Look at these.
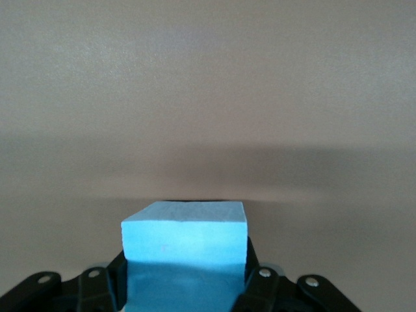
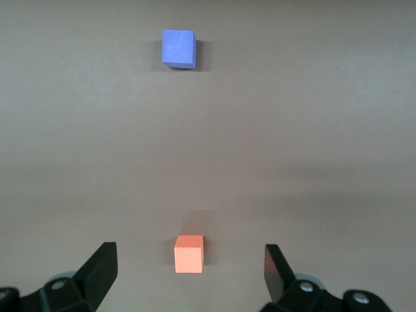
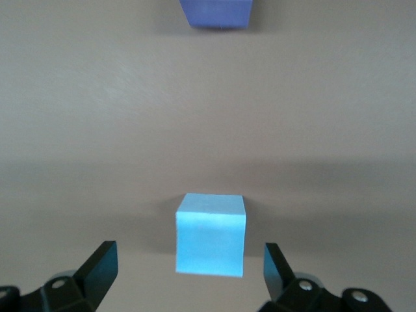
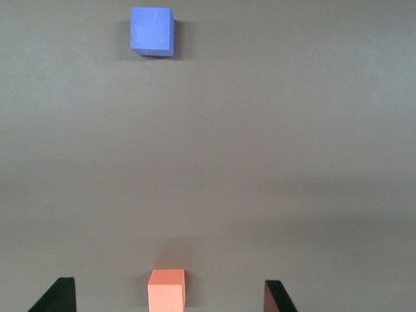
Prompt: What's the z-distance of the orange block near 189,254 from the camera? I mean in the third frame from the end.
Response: The camera is 0.562 meters from the orange block near 189,254.

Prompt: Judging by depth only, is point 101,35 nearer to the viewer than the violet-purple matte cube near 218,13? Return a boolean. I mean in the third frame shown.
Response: false

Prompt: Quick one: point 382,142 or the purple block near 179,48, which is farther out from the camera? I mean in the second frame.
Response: Point 382,142, I'd say.

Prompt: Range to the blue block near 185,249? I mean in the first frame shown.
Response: I'd say 0.121 meters.

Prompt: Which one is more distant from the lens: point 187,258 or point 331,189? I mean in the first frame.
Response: I'd go with point 331,189.

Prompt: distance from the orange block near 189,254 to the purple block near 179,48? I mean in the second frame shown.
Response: I'd say 0.433 meters.

